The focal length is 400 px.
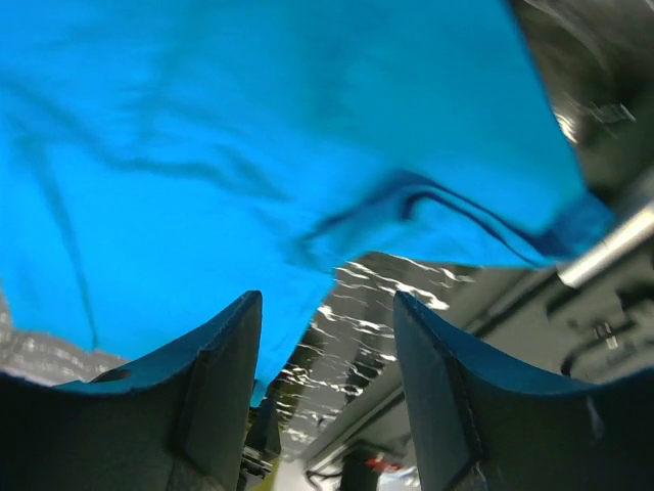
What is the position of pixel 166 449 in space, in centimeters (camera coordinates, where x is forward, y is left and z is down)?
(6.5, 2.7, 3.3)

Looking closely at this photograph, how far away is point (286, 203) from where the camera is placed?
24.2 cm

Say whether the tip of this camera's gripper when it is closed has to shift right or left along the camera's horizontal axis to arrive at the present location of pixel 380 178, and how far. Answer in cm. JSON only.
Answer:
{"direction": "right", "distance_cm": 2.8}

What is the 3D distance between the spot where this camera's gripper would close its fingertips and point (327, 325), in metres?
0.216

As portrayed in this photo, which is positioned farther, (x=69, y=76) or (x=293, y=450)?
(x=293, y=450)

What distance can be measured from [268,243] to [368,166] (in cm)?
10.6

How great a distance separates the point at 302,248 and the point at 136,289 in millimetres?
218

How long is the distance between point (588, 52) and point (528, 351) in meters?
0.226

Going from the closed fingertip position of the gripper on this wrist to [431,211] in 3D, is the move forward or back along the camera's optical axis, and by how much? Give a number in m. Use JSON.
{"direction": "forward", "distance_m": 0.068}

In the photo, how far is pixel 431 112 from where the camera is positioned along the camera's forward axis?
7.04 inches

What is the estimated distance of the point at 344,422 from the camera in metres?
0.559

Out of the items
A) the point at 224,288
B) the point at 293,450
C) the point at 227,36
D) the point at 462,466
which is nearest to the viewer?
the point at 462,466

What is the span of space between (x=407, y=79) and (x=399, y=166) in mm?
46

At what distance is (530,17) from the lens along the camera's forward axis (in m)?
0.146

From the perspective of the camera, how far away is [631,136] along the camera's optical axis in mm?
170

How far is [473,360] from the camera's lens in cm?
8.5

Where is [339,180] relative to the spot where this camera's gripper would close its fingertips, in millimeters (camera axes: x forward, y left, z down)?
(72, -7, -57)

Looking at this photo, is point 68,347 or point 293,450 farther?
point 293,450

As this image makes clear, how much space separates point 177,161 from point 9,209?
187 millimetres

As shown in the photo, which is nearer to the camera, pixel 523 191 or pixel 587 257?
pixel 523 191

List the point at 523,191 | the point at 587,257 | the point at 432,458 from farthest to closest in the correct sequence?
1. the point at 587,257
2. the point at 523,191
3. the point at 432,458

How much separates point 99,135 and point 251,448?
365 millimetres

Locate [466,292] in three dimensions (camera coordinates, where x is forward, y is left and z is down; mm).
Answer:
(277, -94, 29)

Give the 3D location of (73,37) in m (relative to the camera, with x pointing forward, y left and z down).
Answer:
(0.193, 0.126, -0.104)

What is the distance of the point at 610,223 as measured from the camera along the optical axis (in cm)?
20.6

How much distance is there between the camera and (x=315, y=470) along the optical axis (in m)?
0.783

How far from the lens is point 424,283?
0.280 m
